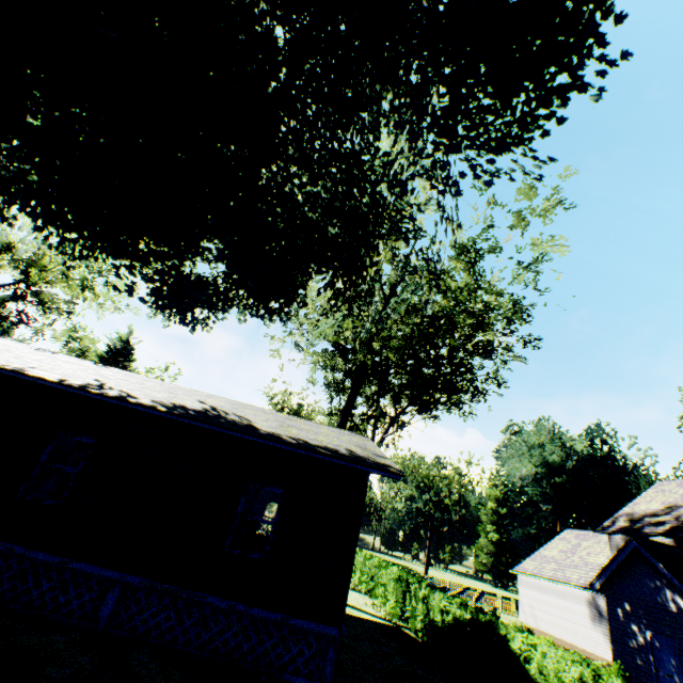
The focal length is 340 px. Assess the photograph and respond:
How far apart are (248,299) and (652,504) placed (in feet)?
94.3

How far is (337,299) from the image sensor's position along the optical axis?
49.0 feet

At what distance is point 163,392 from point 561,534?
123 ft

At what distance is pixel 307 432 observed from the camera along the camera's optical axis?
1095cm

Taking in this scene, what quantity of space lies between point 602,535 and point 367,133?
34878 mm

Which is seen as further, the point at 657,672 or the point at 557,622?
the point at 557,622

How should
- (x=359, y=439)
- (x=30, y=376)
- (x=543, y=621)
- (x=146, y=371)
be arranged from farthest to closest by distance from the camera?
1. (x=146, y=371)
2. (x=543, y=621)
3. (x=359, y=439)
4. (x=30, y=376)

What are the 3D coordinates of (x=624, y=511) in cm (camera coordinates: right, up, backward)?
(1951, -1172, -2352)

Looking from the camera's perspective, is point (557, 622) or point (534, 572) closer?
point (557, 622)

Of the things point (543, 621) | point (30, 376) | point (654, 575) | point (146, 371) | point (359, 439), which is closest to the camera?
point (30, 376)

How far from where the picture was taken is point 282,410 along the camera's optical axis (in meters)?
53.9

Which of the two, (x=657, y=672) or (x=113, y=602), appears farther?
(x=657, y=672)

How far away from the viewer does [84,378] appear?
380 inches

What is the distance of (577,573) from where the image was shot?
24688 millimetres

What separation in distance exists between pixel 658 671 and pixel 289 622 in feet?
54.0

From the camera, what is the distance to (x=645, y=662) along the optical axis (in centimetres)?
1401

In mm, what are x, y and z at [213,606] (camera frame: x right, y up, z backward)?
(-2862, -5952, -7664)

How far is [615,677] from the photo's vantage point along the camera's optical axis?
6262 millimetres

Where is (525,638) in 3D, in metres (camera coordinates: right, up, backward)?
(4.70, -7.58, -8.71)

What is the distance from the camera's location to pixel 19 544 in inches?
300

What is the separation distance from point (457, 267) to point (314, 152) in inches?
618

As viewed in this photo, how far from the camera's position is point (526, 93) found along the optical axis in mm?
8844

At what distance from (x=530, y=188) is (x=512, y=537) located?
84.9m
